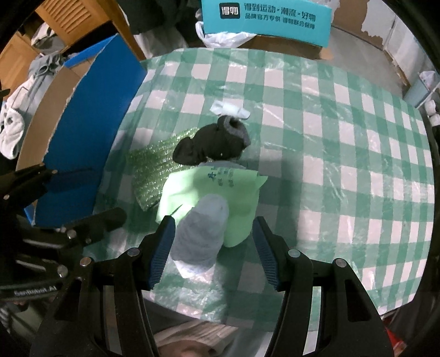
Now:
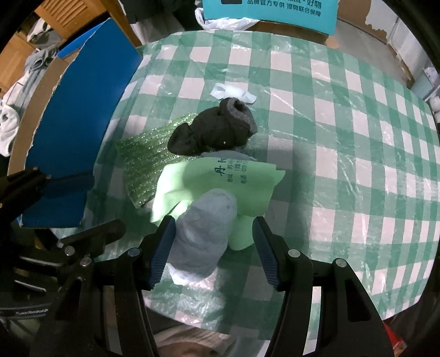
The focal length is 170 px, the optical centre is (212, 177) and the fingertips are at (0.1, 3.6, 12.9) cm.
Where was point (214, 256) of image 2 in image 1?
[213, 253]
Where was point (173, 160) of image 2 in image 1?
[177, 169]
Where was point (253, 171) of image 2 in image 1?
[239, 176]
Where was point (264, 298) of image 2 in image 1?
[256, 291]
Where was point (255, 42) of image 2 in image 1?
[250, 60]
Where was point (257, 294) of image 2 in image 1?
[250, 287]
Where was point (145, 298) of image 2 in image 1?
[149, 294]
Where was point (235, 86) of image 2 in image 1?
[231, 103]
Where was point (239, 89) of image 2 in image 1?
[235, 106]
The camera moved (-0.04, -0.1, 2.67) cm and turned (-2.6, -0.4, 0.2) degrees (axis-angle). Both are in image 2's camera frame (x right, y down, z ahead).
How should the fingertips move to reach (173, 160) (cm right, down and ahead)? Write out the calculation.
Same point in image 1: (177, 169)
Lens distortion: small
With the camera's turn undone = (177, 169) rotated by (2.6, 0.4, -0.2) degrees = (178, 161)
Shift in x = 178 − 173 = 5 px, too small to triangulate
Depth ≈ 16.4 cm
Right of the camera ≈ -3.9 cm
Down from the camera ≈ -1.7 cm
From the fingertips = (right, down, depth) − fingertips = (-3.9, -1.7, 16.4) − (0.1, 3.6, 12.9) = (-4.0, -5.3, 3.5) cm
If I closed now, would that point be between the fingertips? no
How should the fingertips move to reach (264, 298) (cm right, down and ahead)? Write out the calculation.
Same point in image 1: (256, 291)
Lens distortion: too large to triangulate
Depth ≈ 13.0 cm
Right of the camera ≈ 5.0 cm
Down from the camera ≈ 11.8 cm
From the fingertips = (right, down, depth) − fingertips = (5.0, 11.8, 13.0) − (0.1, 3.6, 12.9) = (4.9, 8.2, 0.1) cm
If I closed now, would that point be between the fingertips? no
